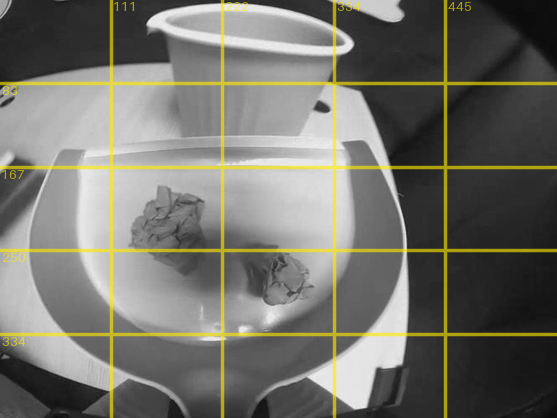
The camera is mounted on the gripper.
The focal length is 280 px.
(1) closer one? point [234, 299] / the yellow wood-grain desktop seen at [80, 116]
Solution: point [234, 299]
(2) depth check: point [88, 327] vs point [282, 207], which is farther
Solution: point [282, 207]
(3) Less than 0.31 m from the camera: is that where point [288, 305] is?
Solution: yes
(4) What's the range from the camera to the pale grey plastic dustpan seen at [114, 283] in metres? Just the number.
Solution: 0.129
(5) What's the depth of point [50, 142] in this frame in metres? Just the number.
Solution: 0.268
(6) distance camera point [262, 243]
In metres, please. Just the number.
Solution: 0.156
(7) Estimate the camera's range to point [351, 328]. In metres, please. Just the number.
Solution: 0.114
